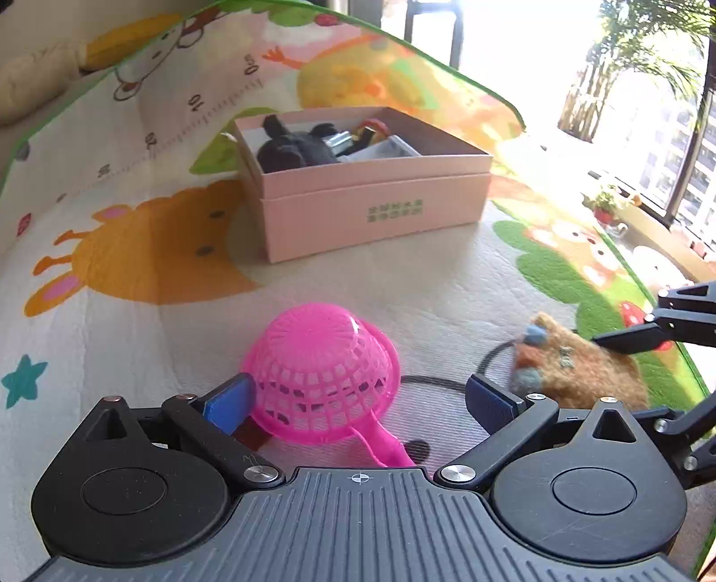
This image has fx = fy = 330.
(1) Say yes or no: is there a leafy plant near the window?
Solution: Yes, there is a leafy plant near the window.
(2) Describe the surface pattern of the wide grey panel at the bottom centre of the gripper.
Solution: Parallel raised ridges
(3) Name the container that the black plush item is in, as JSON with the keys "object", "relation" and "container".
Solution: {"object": "black plush item", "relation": "in", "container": "pink box"}
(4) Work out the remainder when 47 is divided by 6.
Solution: 5
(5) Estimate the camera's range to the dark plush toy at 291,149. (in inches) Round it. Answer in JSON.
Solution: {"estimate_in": 8}
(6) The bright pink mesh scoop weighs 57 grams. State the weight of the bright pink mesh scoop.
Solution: The bright pink mesh scoop weighs 57 grams.
